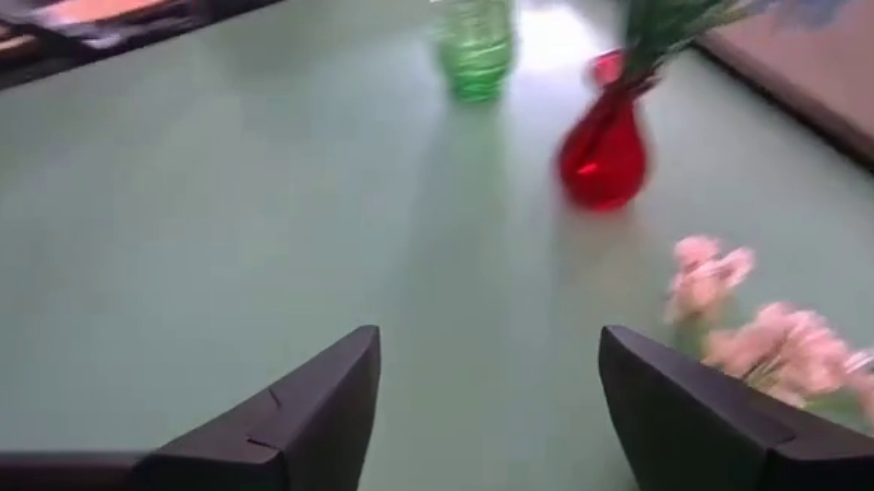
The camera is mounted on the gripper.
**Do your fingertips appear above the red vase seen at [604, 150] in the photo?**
No

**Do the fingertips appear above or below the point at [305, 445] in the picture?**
Above

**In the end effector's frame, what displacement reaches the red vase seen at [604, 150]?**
Right 3.4 inches / up 0.6 inches / forward 9.3 inches

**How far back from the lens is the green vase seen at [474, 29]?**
15.1 inches

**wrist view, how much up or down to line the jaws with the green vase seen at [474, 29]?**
Up 3.8 inches

